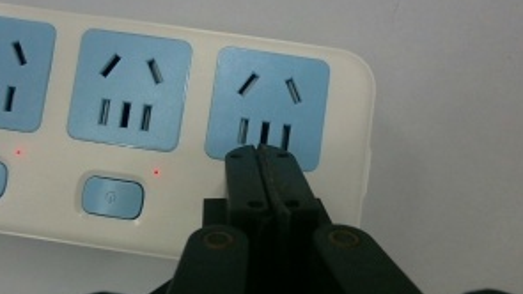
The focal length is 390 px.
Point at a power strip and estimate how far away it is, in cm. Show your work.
Location: (48, 123)
Endpoints: (88, 244), (118, 19)
Span in pixels = sqrt((118 - 88)^2 + (244 - 19)^2) = 227 px
Actual span: about 6.9 cm
Depth = focal length * actual span / span in pixels = 390 * 6.9 / 227 = 11.9 cm
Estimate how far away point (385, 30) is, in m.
0.147
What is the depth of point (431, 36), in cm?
14.7
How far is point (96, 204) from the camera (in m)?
0.114
